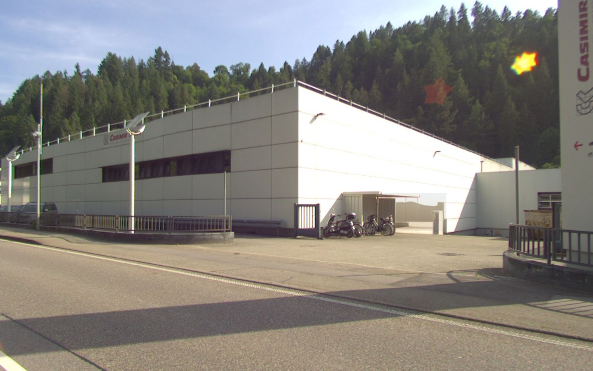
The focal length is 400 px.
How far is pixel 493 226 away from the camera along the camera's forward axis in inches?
1737

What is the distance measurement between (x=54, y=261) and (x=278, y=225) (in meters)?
11.3

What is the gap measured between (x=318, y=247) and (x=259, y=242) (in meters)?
2.81

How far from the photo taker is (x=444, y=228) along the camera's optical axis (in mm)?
37127

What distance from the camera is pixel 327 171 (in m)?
21.3

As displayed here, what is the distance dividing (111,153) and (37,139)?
41.3ft

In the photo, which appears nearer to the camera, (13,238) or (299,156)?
(13,238)

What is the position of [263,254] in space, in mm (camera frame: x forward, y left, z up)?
(11102, 924, -1857)

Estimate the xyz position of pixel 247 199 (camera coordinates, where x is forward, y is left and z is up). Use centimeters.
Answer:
(2126, 261, -73)

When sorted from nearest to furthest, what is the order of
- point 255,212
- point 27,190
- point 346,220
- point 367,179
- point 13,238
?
point 13,238 → point 346,220 → point 255,212 → point 367,179 → point 27,190

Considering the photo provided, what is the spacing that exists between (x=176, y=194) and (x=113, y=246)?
39.5ft

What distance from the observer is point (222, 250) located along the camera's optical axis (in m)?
12.0

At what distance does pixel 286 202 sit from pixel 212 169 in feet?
20.0

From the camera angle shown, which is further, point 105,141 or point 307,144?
point 105,141

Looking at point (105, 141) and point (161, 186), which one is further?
point (105, 141)

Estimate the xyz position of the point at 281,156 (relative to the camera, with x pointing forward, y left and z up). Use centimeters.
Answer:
(2000, 79, 143)

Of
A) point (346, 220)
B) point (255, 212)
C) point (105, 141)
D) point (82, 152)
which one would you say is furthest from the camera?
point (82, 152)

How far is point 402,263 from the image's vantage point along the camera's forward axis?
960 cm

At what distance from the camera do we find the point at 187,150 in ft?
78.7

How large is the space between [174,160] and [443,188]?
23670 mm

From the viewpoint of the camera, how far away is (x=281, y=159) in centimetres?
1997

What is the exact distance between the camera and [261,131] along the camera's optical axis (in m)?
20.8

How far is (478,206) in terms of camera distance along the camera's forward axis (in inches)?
1776
